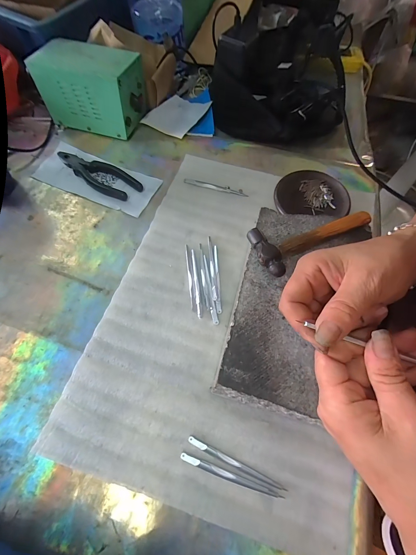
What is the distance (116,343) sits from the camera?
0.32 metres

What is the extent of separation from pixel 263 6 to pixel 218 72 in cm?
31.7

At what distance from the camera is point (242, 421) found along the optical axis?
11.31 inches

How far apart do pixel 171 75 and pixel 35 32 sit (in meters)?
0.24

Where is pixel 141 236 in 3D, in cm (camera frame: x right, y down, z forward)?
(-9.9, -6.1, 39.1)

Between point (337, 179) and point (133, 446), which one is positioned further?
point (337, 179)

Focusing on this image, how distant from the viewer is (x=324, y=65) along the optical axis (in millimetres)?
583

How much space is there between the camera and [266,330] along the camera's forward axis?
27.6cm

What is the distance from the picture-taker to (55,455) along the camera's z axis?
0.894 ft

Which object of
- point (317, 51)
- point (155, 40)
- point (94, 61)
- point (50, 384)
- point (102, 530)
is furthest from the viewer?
point (317, 51)

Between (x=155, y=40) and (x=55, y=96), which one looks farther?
(x=155, y=40)

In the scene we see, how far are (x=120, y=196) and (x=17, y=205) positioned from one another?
170mm

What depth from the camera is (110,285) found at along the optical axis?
35.9 cm

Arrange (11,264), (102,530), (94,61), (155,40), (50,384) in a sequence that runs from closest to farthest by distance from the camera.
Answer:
(102,530)
(50,384)
(11,264)
(94,61)
(155,40)

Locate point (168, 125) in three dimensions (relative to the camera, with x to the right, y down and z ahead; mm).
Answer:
(-75, -287, 492)

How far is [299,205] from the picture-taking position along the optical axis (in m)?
0.41

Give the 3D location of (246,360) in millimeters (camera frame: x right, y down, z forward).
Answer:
(39, 84, 262)

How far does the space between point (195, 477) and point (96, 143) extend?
54.2 cm

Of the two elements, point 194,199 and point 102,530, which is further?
point 194,199

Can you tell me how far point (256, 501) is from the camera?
258 millimetres

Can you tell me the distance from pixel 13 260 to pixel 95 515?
0.33 metres

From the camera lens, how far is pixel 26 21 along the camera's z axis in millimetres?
428

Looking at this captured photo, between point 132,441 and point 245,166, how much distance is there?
433 mm
